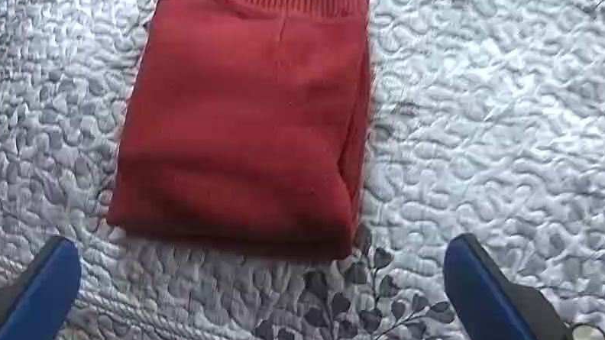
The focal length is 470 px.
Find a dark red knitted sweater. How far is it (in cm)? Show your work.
Location: (250, 110)
Edges: (131, 93), (367, 126)
Apparent span = √((367 − 131)² + (126 − 93)²) = 238 px
Physical span ≈ 24.1 cm
Depth = focal length × physical span / apparent span = 470 × 24.1 / 238 = 47.6 cm
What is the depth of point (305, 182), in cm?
40.3
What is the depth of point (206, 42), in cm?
49.6
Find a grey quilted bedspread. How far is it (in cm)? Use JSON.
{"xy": [528, 110], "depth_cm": 44.7}
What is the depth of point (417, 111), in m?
0.47
